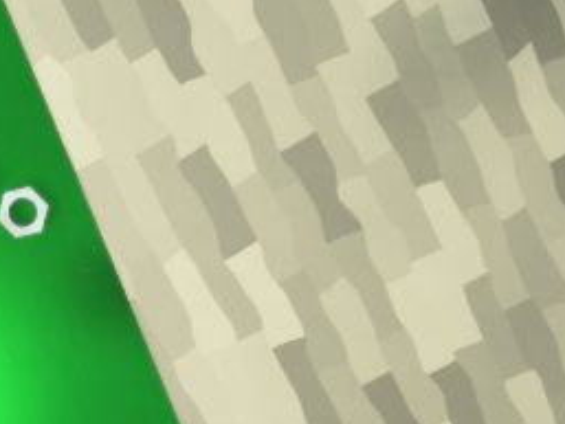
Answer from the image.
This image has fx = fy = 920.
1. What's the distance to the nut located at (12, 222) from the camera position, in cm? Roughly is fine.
Around 38 cm.
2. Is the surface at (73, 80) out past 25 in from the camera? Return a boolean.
False
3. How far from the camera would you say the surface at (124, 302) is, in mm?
Maybe 401 mm.
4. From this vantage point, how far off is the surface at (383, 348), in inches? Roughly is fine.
Maybe 17 in.
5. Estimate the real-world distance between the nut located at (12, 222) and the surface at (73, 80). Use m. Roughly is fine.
Roughly 0.07 m.
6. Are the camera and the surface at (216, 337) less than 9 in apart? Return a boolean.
False
